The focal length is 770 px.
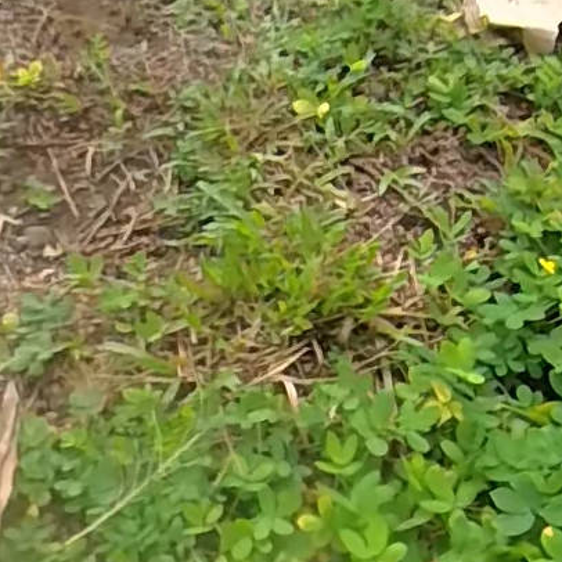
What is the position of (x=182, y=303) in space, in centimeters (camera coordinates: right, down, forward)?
(-9.1, 2.1, 71.4)

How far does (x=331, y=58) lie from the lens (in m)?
0.917

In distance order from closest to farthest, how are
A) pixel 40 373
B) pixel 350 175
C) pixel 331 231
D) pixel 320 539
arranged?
pixel 320 539
pixel 40 373
pixel 331 231
pixel 350 175

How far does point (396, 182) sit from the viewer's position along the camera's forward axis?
82.5cm

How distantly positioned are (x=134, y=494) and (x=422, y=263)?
0.349 metres

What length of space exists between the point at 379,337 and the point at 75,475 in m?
0.283

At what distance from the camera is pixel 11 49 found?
947 millimetres

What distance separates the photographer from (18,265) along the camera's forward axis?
2.479 ft

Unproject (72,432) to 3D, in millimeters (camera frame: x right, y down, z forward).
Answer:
(-167, 122, 623)

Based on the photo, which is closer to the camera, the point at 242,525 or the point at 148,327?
the point at 242,525

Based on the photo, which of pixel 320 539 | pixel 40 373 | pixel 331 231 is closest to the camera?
pixel 320 539

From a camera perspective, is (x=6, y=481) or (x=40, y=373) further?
(x=40, y=373)

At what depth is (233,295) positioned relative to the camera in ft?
2.305

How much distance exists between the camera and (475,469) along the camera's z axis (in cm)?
55.2

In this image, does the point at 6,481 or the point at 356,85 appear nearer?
the point at 6,481

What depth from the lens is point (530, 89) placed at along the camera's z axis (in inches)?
35.36

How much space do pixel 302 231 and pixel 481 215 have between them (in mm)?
199

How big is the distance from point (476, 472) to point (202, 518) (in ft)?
0.663

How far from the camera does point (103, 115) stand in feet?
2.836

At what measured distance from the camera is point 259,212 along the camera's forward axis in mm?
765

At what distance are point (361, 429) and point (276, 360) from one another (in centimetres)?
11.0

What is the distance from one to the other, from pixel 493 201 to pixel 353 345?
0.226 m

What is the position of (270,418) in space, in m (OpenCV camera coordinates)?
(-0.008, 0.109, 0.610)
